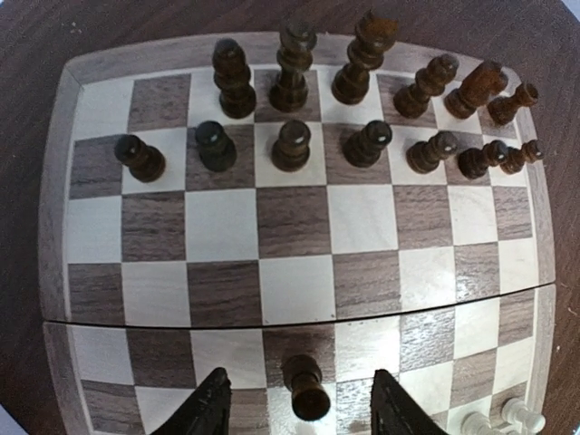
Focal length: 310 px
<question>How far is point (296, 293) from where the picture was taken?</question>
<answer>124 mm.</answer>
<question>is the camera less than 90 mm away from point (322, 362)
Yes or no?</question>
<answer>No.</answer>
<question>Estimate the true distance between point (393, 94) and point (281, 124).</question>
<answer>60 mm.</answer>
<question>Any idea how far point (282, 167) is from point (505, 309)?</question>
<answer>138 mm.</answer>
